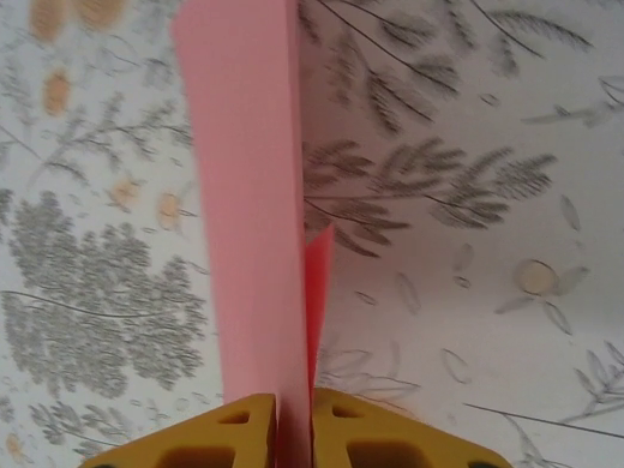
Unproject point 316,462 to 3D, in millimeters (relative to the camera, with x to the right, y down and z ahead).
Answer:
(1, 33, 68)

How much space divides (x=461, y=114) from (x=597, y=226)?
0.045m

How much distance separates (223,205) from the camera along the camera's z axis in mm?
171

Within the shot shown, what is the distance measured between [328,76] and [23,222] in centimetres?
19.1

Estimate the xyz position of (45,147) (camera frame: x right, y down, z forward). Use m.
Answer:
(-0.135, -0.044, 0.230)

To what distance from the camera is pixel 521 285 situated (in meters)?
0.130

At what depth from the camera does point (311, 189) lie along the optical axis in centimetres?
15.9

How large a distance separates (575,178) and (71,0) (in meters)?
0.220

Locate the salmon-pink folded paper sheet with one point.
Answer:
[252, 190]

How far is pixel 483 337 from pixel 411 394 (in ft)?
0.095

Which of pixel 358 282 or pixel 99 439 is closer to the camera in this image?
pixel 358 282

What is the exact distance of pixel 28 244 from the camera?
0.799 ft

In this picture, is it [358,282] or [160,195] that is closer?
[358,282]

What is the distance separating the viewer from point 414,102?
0.140m

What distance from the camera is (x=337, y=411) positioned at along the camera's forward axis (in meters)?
0.082

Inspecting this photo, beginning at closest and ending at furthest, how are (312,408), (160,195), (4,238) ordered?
1. (312,408)
2. (160,195)
3. (4,238)

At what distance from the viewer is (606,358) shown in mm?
122

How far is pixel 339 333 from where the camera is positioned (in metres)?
0.157
